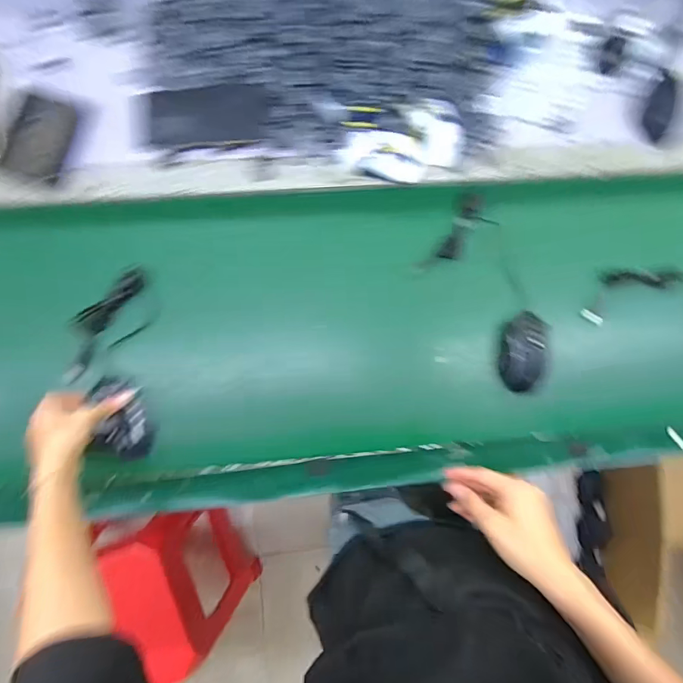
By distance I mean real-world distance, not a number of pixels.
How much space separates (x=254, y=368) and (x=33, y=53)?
1.794 ft

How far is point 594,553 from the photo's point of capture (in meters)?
1.081

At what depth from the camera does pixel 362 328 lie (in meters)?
0.587

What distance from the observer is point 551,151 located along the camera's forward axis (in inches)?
25.26

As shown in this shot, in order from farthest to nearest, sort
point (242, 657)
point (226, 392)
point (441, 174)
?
point (242, 657) → point (441, 174) → point (226, 392)

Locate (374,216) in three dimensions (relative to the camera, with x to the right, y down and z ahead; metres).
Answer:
(0.047, -0.176, 0.576)

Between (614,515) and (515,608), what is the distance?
3.049 feet

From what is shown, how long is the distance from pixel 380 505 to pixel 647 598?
892mm

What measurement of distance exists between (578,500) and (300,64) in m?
1.228

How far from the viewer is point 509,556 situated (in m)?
0.373

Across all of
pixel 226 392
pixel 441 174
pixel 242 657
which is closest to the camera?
pixel 226 392

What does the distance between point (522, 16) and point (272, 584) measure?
1.468 metres

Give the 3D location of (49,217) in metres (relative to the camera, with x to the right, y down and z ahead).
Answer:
(-0.492, -0.208, 0.679)

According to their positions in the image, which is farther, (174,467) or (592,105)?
(592,105)

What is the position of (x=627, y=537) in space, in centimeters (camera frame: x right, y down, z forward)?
(73.6, 50.6, 102.3)

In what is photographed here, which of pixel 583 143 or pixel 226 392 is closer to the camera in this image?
pixel 226 392

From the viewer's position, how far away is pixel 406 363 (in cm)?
59.6

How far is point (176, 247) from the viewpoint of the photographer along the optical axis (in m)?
0.545

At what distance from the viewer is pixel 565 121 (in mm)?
644

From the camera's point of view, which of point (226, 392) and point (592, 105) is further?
point (592, 105)

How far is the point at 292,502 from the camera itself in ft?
4.273

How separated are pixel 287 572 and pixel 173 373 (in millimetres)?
978

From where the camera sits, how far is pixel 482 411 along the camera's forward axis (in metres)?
0.598
